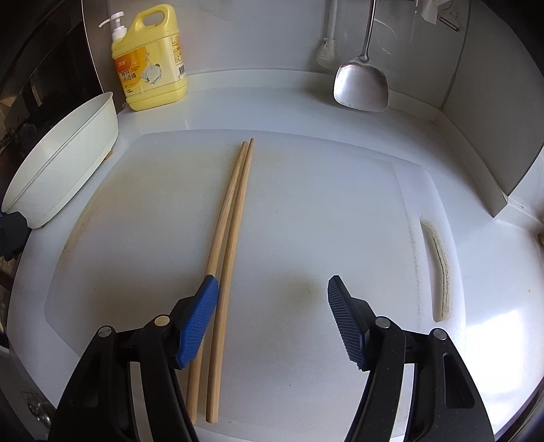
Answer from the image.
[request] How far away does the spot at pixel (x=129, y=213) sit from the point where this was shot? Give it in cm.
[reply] 16.2
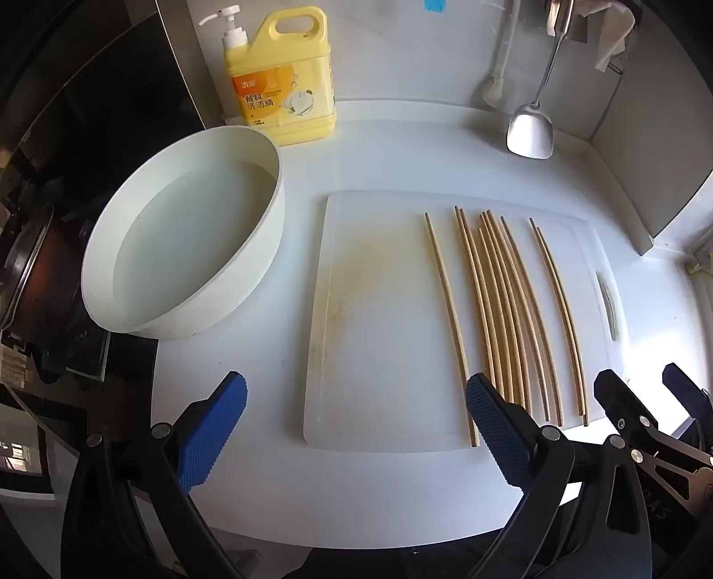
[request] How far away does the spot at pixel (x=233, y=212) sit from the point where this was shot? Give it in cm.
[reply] 28.9
